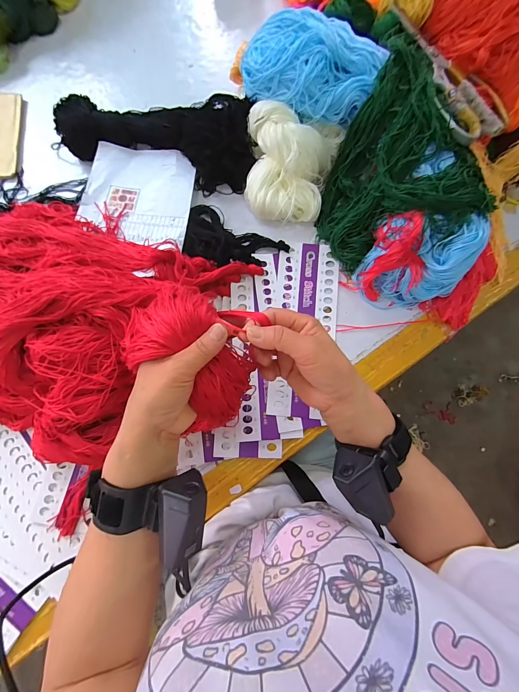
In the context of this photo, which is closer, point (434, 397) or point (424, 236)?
point (424, 236)

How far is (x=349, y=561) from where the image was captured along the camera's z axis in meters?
0.20

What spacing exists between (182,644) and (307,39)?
0.58 metres

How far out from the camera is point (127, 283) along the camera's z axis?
347 mm

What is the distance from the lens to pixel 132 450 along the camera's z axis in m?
0.22

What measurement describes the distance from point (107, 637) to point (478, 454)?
48.76 inches

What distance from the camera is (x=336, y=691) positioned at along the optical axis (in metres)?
0.15

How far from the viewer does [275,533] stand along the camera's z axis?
0.24 meters

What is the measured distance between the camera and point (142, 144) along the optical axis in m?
0.46

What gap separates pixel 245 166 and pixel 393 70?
201mm

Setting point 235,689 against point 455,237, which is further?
point 455,237

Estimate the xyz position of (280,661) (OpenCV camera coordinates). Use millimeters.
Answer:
(11, 171, 161)

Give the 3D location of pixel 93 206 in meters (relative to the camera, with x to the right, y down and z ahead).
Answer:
(-0.231, -0.193, 0.413)

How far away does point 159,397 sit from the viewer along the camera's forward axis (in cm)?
22.0

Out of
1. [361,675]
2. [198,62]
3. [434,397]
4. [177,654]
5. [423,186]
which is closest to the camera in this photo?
[361,675]

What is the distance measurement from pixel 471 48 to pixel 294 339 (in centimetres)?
45.3

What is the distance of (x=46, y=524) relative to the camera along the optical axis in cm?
35.1

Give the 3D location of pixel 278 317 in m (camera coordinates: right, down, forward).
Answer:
(0.017, -0.025, 0.264)

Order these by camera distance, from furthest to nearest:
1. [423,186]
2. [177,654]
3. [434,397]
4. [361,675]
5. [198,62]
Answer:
1. [434,397]
2. [198,62]
3. [423,186]
4. [177,654]
5. [361,675]

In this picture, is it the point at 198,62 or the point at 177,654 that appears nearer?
the point at 177,654

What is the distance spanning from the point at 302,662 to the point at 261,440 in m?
0.22

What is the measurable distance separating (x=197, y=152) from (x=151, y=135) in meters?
0.07

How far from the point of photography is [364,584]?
0.19 meters
